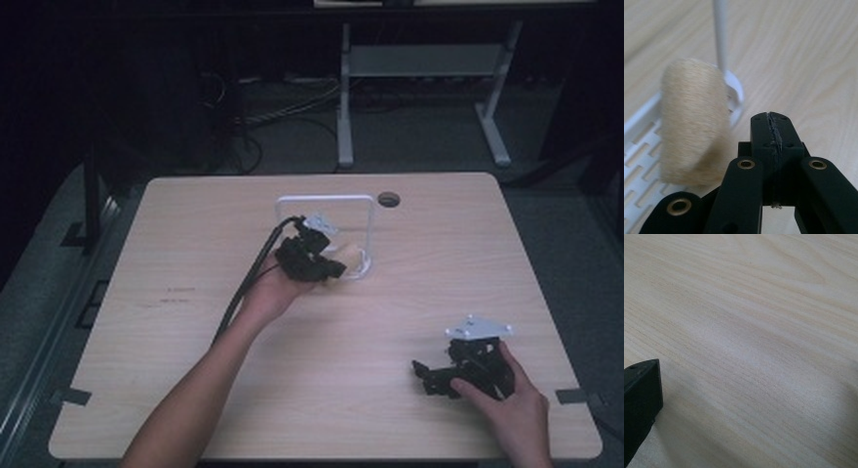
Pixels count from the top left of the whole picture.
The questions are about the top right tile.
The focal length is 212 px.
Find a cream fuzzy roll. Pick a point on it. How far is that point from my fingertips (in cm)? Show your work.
Where the fingertips would meet: at (767, 131), depth ≈ 11.4 cm
Cream fuzzy roll: at (693, 127), depth ≈ 12.6 cm
Ahead = object depth − fingertip depth = 12.6 − 11.4 = 1.2 cm
Right of the fingertips ≈ -4.3 cm
Down from the fingertips ≈ -0.1 cm
Total distance = √(ahead² + right² + down²) = √(1.2² + (-4.3)² + (-0.1)²) = 4.5 cm
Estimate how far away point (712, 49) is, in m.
0.22
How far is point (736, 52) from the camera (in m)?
0.22
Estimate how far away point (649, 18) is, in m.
0.23
